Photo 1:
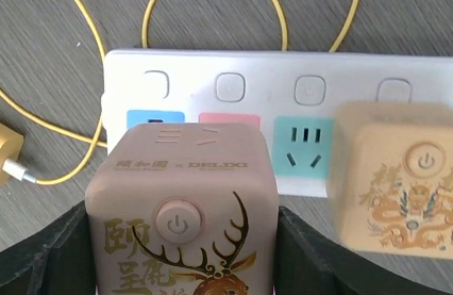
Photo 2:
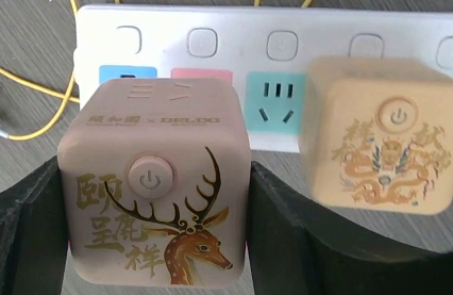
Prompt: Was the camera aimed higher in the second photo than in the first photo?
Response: no

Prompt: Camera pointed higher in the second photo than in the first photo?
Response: no

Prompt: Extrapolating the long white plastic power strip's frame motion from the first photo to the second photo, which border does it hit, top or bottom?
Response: top

